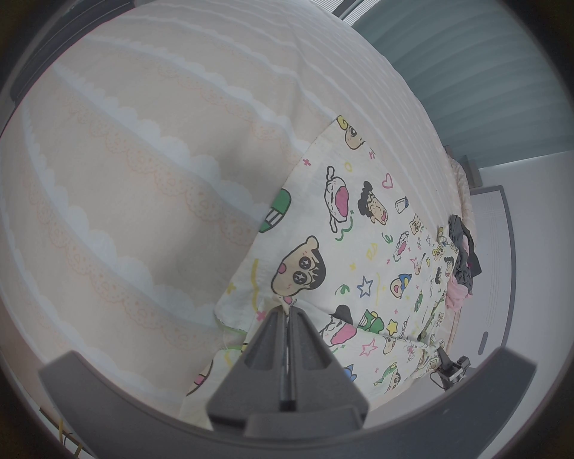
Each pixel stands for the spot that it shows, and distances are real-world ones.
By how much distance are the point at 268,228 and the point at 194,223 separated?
4.8cm

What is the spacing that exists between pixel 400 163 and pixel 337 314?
280mm

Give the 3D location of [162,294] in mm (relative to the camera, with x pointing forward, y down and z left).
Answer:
(72, 38, 73)

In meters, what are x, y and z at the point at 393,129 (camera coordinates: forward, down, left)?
(0.245, -0.207, -0.220)

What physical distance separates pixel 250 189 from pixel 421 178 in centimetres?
41.0

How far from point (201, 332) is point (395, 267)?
22.6 centimetres

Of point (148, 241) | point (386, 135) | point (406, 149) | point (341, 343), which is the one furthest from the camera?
point (406, 149)

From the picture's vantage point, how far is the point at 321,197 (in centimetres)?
13.3

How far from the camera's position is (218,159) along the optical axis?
9.6 centimetres

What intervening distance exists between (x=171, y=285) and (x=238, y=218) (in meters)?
0.059

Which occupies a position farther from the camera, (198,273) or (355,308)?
(355,308)

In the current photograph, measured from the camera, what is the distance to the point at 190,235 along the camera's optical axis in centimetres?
8.4

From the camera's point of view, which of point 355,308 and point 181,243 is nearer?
point 181,243

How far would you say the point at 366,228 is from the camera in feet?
0.523

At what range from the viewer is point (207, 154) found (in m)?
0.093

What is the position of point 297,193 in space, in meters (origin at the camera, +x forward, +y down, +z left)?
(0.121, -0.028, -0.008)

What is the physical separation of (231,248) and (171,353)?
0.081 meters

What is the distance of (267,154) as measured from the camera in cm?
11.3

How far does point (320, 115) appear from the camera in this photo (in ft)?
0.484

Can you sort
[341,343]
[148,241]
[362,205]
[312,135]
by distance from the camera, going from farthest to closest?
[362,205] → [312,135] → [341,343] → [148,241]

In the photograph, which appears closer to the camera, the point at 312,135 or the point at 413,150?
the point at 312,135

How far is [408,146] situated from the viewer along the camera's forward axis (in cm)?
27.5

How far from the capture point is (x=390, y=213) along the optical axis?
0.624ft
